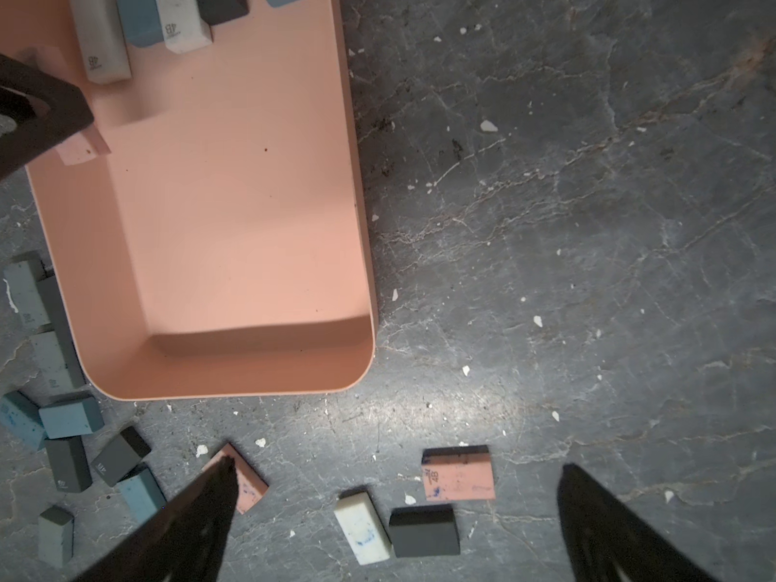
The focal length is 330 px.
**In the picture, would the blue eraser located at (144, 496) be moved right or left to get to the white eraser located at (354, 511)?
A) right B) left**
A

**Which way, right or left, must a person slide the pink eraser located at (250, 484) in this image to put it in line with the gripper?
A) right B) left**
A

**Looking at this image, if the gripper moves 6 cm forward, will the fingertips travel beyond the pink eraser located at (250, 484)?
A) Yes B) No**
B

